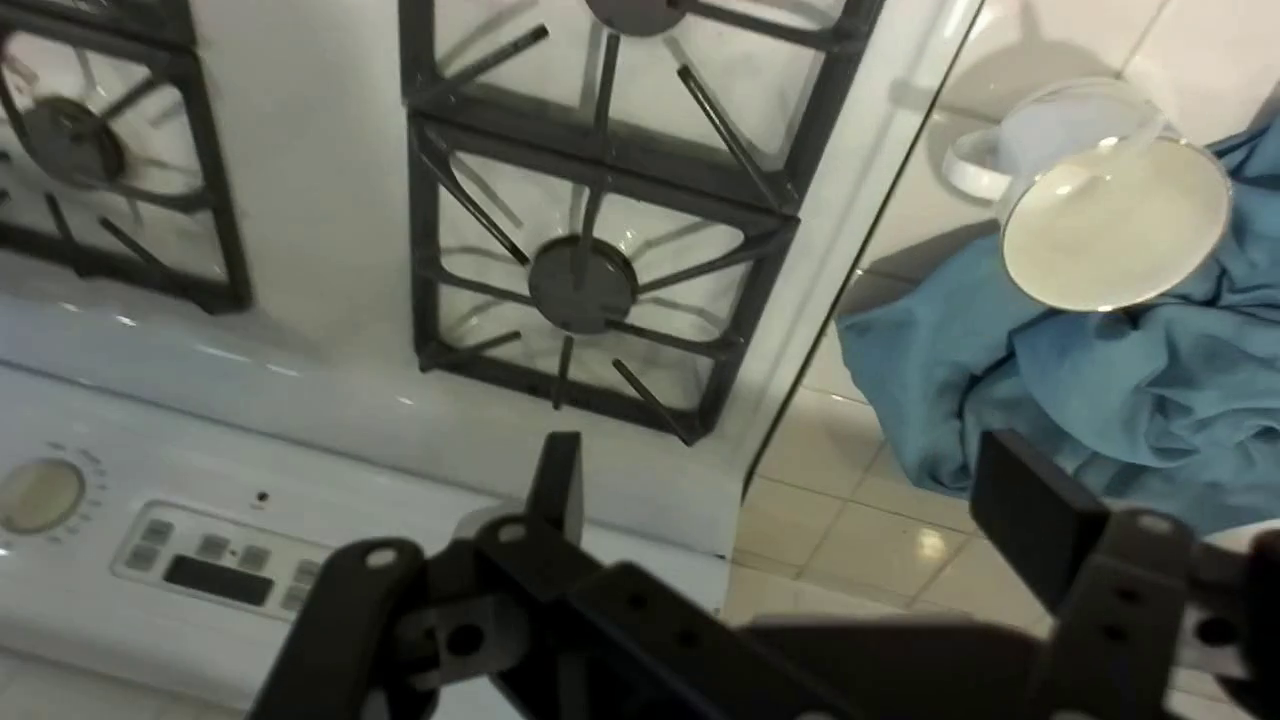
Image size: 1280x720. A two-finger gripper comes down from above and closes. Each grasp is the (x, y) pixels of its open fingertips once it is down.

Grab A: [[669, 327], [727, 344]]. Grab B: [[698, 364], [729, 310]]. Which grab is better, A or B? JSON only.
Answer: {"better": "B", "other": "too_narrow"}

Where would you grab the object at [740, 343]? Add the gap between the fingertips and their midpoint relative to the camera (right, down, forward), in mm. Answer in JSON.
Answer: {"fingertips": [[690, 360], [721, 313]], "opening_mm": 52, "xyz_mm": [44, -20, 535]}

